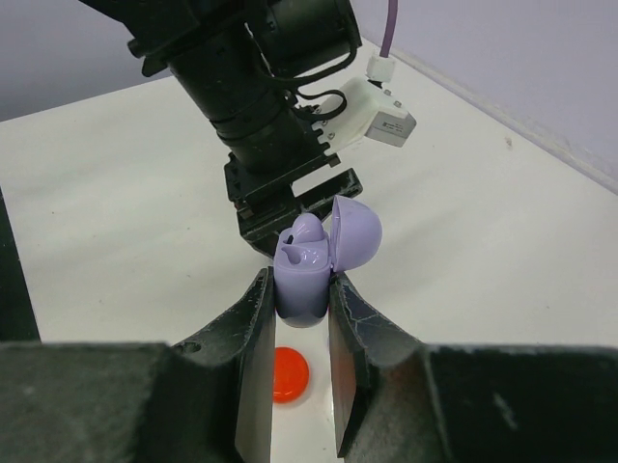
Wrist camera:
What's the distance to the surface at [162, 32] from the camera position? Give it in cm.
Around 20 cm.
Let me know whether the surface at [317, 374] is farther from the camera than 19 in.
No
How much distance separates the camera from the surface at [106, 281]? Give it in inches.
Approximately 16 in.
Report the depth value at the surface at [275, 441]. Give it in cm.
Estimated at 31 cm.
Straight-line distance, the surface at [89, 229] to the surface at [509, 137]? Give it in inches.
Estimated: 24 in.
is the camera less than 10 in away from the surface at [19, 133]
No
